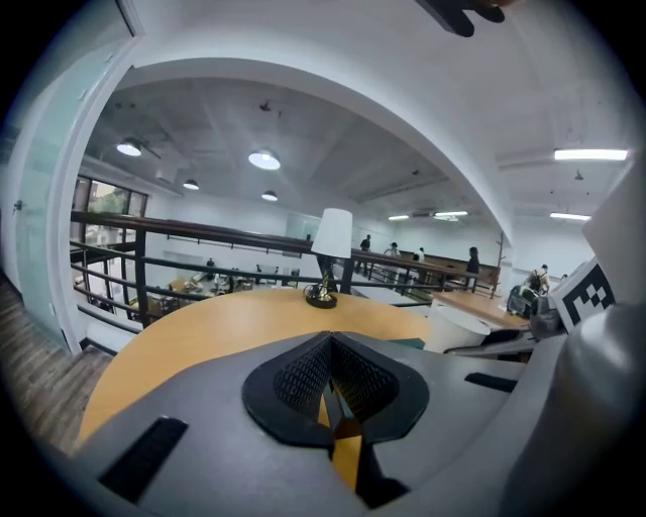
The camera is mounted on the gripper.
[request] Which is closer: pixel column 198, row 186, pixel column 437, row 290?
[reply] Pixel column 437, row 290
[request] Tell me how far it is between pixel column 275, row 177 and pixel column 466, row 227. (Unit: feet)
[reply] 23.0 feet
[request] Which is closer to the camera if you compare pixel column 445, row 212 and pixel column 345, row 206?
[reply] Pixel column 445, row 212
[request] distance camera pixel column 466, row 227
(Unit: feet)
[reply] 14.1 feet
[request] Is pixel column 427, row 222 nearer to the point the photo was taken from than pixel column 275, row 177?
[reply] No
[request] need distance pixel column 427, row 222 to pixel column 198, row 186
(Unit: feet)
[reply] 28.2 feet
